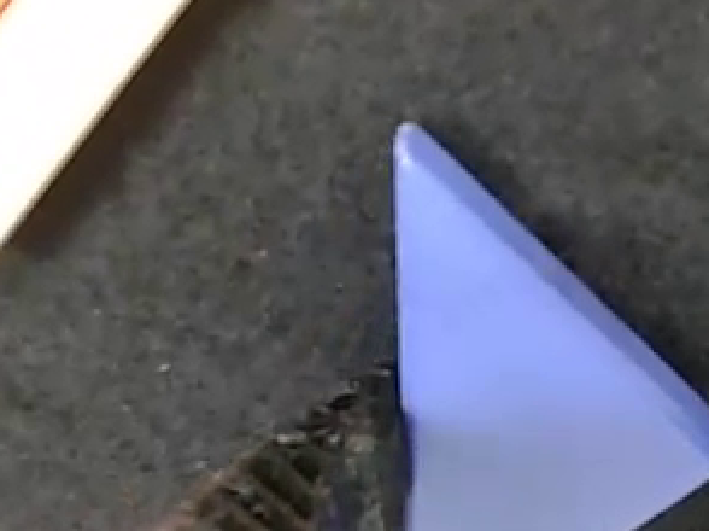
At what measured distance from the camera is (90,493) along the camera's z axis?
12.9 cm

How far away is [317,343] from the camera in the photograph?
0.382ft

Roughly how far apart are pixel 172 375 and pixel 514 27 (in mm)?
52

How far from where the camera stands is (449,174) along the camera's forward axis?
10.1 centimetres

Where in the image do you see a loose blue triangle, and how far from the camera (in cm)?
[514, 406], 10.9 cm

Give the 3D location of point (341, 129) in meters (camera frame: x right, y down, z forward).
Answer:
(-0.001, -0.013, 0.105)

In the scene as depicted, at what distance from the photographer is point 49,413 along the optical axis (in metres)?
0.12

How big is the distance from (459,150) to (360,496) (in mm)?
37

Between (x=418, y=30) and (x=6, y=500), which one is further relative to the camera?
(x=6, y=500)

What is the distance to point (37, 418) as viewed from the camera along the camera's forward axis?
0.12 meters

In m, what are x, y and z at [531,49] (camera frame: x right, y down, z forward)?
(0.016, -0.020, 0.099)

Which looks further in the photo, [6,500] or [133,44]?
[6,500]

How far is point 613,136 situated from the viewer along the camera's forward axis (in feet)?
0.33

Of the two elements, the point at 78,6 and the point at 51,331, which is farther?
the point at 51,331

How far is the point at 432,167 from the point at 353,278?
0.69 inches

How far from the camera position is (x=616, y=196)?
0.10m

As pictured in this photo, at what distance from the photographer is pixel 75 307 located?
118mm

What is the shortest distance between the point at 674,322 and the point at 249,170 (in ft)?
0.15
